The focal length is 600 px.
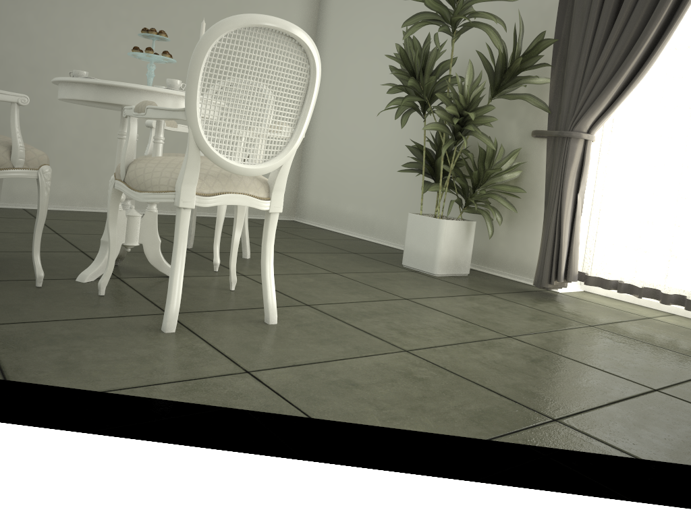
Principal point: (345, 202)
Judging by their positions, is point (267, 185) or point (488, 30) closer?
point (267, 185)

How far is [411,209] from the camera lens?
185 inches

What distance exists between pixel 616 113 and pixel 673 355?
144 centimetres

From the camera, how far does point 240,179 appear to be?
2089 millimetres

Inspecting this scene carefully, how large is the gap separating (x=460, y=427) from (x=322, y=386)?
15.4 inches

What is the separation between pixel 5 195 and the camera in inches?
174

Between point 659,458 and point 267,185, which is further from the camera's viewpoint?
point 267,185

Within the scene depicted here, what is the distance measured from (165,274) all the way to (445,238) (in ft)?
5.58

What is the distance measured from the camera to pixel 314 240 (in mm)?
4656

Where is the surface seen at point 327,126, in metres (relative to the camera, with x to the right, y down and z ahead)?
(-0.17, -0.72, 5.65)

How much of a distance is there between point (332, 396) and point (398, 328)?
31.3 inches

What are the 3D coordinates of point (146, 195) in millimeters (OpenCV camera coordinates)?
(-682, -23, 2037)

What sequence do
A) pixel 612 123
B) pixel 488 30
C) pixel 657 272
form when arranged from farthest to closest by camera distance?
pixel 612 123, pixel 488 30, pixel 657 272

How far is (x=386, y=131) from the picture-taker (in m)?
4.98

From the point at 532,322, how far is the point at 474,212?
122 cm

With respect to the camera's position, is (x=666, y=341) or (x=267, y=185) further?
(x=666, y=341)

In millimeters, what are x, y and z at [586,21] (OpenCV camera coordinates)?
(1345, -1015, 3330)

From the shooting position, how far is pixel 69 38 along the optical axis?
456 centimetres

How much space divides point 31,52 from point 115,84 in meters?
2.65

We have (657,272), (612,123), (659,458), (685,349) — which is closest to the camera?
(659,458)

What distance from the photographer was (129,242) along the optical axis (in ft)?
8.73

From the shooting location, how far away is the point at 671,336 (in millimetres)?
2790

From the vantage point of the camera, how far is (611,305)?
3.38m
